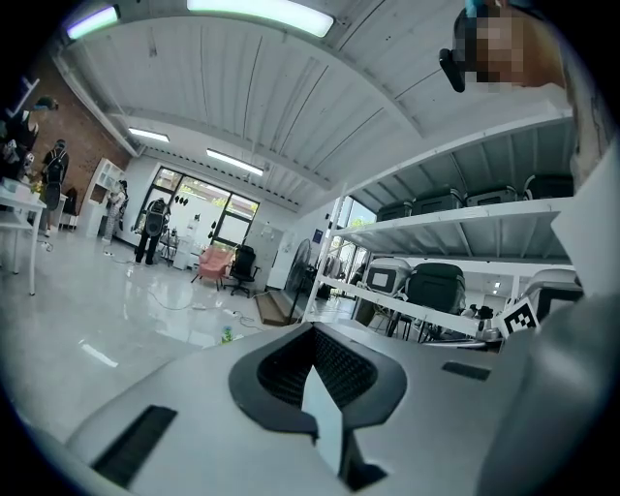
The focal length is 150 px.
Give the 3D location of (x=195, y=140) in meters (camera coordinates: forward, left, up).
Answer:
(2.311, 2.564, 2.420)

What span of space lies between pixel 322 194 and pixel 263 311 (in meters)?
2.759

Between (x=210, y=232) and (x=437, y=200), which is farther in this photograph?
(x=210, y=232)

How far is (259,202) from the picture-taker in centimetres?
418.5

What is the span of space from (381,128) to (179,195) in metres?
5.042

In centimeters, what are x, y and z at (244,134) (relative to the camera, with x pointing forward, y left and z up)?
(205.9, 115.0, 202.8)

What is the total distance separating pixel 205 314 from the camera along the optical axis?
171.5 centimetres

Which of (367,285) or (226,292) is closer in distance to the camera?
(367,285)

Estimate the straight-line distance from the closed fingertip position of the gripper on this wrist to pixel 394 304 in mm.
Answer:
648

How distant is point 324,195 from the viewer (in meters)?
3.133

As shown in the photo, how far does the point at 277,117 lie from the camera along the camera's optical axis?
1649 millimetres

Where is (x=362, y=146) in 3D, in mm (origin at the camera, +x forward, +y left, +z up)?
(1801, -769, 1486)

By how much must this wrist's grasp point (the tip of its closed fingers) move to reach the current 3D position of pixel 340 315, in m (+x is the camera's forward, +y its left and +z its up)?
(3.207, -0.735, -1.563)

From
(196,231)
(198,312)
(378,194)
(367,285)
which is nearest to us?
(367,285)

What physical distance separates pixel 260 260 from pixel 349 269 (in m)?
3.000

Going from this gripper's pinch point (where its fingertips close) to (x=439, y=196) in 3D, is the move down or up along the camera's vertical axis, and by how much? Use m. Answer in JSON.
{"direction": "up", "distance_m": 0.340}

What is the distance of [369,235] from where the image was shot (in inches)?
42.46

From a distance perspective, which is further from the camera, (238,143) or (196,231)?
(196,231)

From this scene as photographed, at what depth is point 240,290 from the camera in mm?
3372

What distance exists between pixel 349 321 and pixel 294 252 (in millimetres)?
2982

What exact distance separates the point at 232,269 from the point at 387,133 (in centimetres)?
385.6

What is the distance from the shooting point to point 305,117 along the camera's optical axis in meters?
1.578

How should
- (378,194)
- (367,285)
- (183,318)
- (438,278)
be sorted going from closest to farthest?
1. (438,278)
2. (367,285)
3. (378,194)
4. (183,318)

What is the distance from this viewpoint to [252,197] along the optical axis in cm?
411.9

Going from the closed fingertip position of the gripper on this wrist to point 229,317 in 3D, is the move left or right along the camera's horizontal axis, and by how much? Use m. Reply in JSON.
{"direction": "left", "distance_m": 1.221}

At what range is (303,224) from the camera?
181.34 inches

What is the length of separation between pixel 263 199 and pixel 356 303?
3.868 meters
